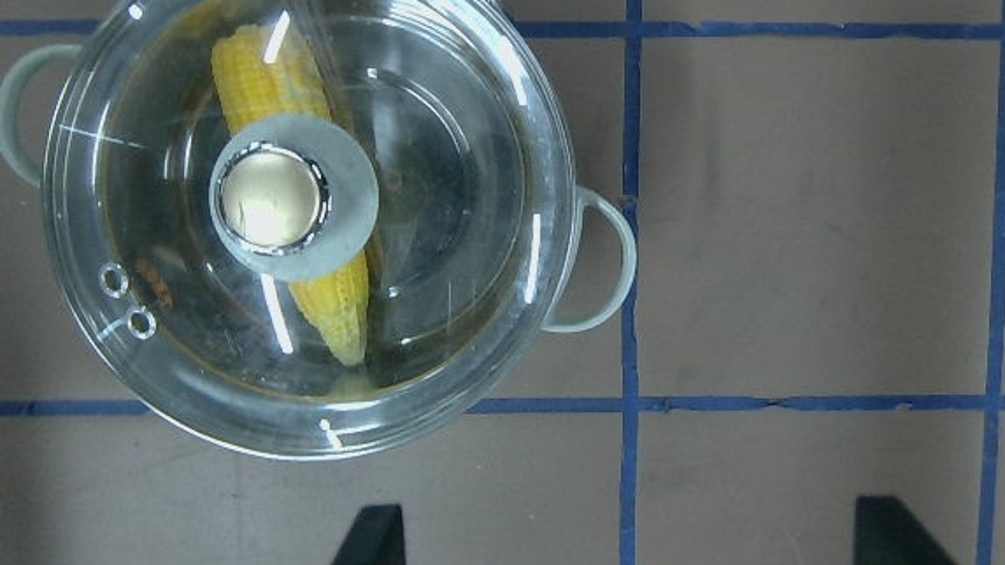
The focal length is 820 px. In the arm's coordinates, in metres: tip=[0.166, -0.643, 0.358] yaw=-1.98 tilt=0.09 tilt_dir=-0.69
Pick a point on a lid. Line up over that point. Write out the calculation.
Lid: pixel (309, 176)
Where the gripper would land: (571, 309)
Error right in the picture ≈ -0.105 m
Error up in the picture ≈ 0.078 m
Picture right, in the arm's axes = (cos(yaw), sin(yaw)) = (cos(-1.98), sin(-1.98)) = (-0.398, -0.917)
Picture up, in the arm's axes = (-sin(yaw), cos(yaw)) = (0.917, -0.398)
Move = error right × picture right + error up × picture up = -0.105 × (-0.398, -0.917) + 0.078 × (0.917, -0.398) = (0.113, 0.065) m
New position = tip + move = (0.166, -0.643) + (0.113, 0.065) = (0.279, -0.578) m
Length of the move = √(0.113² + 0.065²) = 0.130 m
Lined up before the move (within 0.02 m)? 0.130 ≥ 0.02, so no
